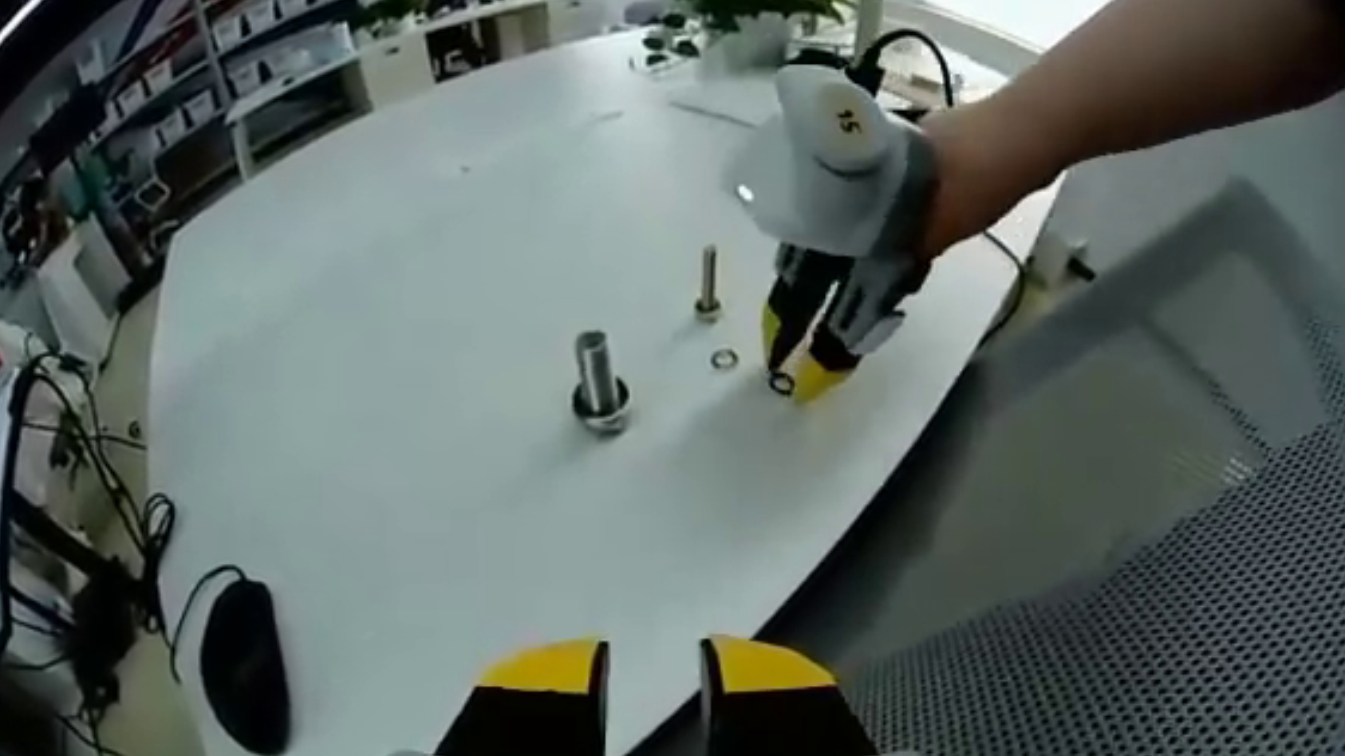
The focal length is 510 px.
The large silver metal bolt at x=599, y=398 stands 66 millimetres high.
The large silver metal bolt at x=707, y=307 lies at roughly 363 millimetres from the camera.
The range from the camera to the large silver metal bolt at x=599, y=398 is 291 millimetres.
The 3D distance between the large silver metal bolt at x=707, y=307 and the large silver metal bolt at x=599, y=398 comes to 122 millimetres.
